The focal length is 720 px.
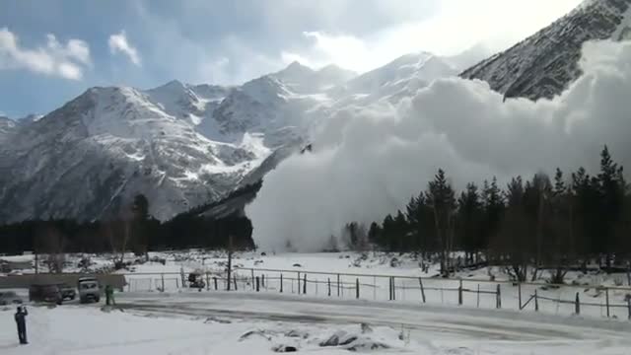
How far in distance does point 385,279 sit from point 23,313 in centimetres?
3939

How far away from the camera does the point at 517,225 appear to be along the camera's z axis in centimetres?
6875

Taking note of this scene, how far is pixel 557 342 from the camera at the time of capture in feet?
88.3

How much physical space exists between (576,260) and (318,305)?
134ft

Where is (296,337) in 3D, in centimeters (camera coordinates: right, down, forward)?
(-75, 621, 2809)

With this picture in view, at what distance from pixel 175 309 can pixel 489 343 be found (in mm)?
26072

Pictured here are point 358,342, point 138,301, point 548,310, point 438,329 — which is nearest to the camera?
point 358,342

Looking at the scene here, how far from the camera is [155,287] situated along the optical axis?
72125 millimetres

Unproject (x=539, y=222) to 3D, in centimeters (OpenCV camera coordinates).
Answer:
(2177, 435, 7031)

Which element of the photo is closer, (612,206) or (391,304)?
(391,304)

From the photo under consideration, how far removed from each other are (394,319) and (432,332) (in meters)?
5.68

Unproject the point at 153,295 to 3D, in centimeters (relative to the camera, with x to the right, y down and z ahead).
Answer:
(-1391, 1011, 6216)

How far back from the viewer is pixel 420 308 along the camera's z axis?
41.6m

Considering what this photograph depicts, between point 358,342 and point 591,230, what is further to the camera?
point 591,230

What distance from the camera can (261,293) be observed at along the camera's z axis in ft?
182

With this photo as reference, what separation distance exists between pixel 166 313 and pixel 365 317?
1362 centimetres

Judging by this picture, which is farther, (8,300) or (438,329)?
(8,300)

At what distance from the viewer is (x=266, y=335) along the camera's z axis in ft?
94.2

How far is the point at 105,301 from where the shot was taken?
194 feet

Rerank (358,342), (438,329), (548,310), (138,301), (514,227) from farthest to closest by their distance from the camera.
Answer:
(514,227), (138,301), (548,310), (438,329), (358,342)

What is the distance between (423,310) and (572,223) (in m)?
39.9

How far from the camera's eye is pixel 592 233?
247ft

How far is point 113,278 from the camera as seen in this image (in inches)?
2904
